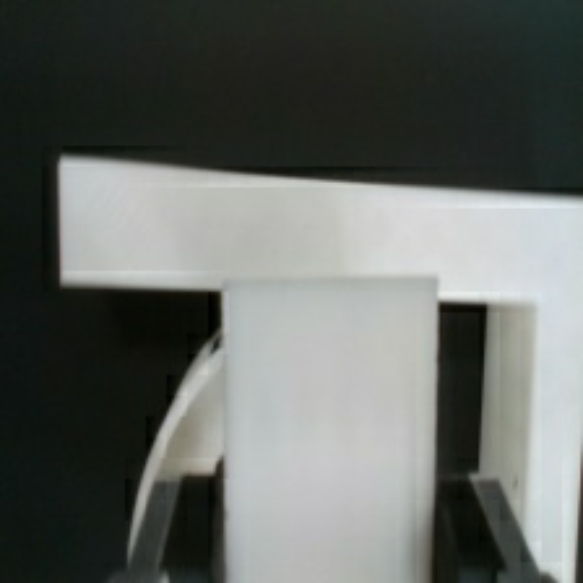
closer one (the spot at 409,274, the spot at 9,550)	spot at 409,274
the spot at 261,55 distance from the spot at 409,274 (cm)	7.1
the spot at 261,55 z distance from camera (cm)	15.4
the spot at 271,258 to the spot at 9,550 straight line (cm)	12.2
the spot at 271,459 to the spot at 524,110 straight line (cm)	14.4
